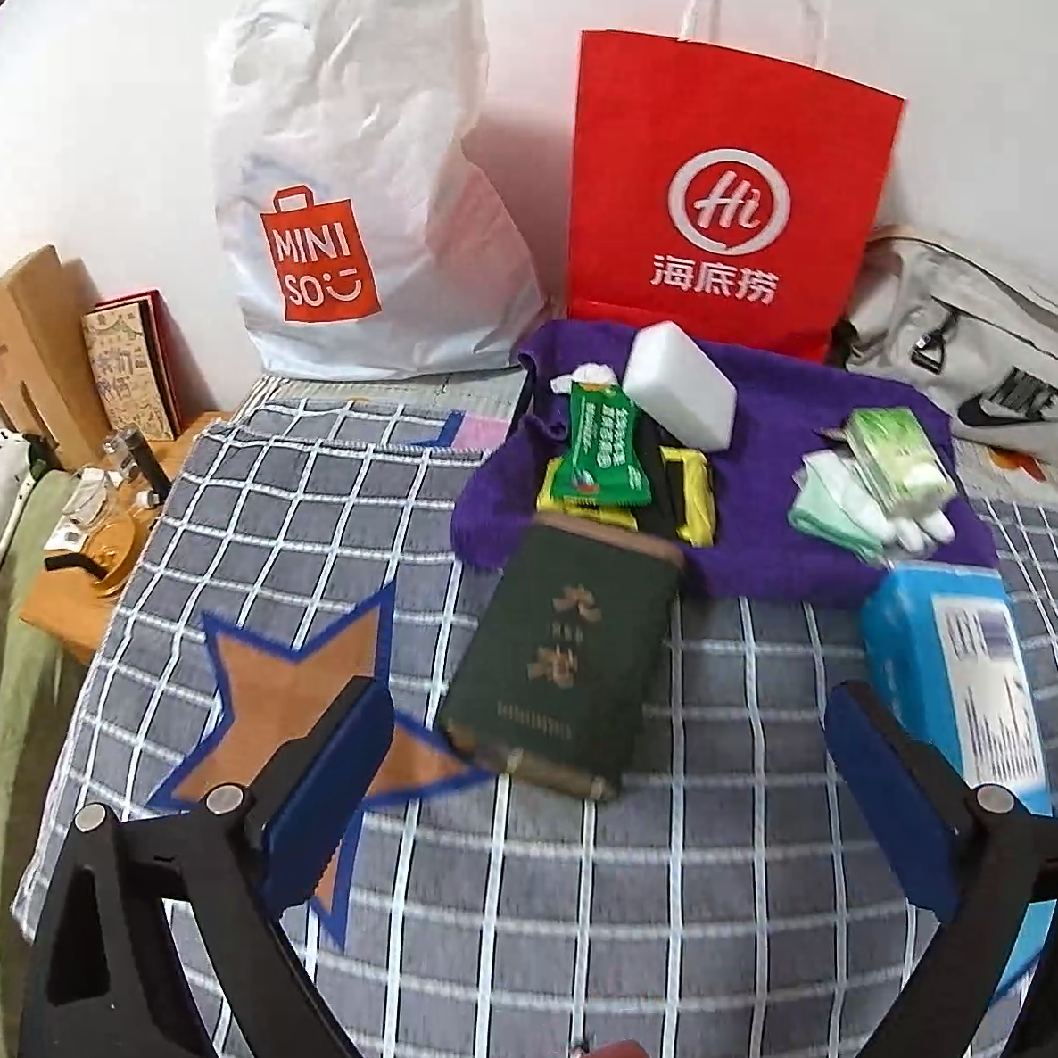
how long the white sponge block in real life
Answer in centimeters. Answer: Around 9.0cm long.
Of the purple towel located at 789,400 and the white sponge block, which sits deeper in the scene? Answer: the purple towel
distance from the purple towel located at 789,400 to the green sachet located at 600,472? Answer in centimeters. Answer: Close to 20.8cm.
